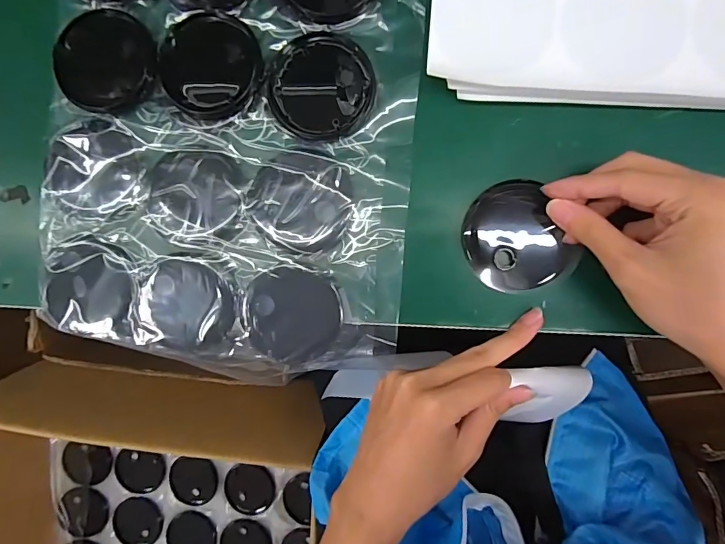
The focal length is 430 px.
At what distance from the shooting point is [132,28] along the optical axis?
32.4 centimetres

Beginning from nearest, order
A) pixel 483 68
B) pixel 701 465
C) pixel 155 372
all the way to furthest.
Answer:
pixel 483 68, pixel 701 465, pixel 155 372

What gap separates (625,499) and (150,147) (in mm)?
514

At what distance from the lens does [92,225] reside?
1.104ft

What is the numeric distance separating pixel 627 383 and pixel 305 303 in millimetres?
352

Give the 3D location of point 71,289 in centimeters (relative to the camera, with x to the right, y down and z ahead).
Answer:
(-22.5, 1.2, 34.2)

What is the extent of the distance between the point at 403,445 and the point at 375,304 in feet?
0.32

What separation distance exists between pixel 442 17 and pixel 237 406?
485 mm

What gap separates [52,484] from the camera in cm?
69.0

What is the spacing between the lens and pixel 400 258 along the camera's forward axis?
31.6cm

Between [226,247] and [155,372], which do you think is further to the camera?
[155,372]

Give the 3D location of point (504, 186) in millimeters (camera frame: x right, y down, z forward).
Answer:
(107, -65, 313)

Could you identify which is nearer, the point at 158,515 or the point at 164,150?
the point at 164,150

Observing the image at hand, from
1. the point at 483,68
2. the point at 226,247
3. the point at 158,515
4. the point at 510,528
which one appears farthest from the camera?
the point at 158,515

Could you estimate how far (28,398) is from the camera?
0.57 metres

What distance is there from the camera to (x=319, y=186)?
0.31 metres

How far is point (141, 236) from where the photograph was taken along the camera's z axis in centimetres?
33.2

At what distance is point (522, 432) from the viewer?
432 mm

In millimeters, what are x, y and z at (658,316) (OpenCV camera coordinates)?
(173, 26, 243)

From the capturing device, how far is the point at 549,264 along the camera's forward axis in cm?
31.2

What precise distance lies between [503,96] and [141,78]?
269 millimetres

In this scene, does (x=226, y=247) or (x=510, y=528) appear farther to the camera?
(x=510, y=528)

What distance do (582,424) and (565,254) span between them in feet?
0.69
